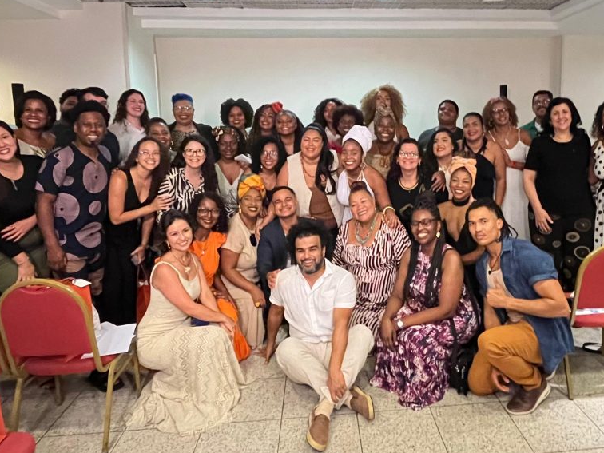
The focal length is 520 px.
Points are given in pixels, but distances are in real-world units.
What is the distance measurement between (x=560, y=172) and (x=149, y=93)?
183 inches

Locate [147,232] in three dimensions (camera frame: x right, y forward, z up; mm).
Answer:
(-995, 3451, -38)

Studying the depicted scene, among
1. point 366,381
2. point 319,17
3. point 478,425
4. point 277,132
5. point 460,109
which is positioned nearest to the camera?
point 478,425

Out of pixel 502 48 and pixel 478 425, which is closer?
pixel 478 425

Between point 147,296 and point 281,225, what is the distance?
998 mm

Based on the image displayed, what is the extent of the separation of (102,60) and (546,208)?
4447 mm

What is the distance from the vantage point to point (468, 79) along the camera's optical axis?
269 inches

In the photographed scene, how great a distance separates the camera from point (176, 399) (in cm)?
286

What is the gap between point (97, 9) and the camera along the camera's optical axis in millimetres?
5321

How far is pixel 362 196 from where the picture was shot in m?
3.15

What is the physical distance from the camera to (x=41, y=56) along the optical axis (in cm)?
542

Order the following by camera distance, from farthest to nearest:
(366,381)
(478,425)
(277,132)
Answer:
1. (277,132)
2. (366,381)
3. (478,425)

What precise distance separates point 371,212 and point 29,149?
9.38 feet

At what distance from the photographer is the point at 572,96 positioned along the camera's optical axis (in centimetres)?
656

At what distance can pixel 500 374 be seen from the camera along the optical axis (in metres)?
2.81

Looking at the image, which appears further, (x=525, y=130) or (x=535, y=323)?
(x=525, y=130)

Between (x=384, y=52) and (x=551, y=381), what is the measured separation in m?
4.85

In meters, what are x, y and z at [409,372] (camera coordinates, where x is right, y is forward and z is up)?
(0.59, 2.87, -0.80)

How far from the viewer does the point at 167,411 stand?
9.34 ft

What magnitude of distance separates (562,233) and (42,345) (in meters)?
3.13

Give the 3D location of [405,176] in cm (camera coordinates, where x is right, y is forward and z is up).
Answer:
(71, 351, 34)

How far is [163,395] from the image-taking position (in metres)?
2.89

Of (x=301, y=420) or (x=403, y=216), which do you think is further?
(x=403, y=216)
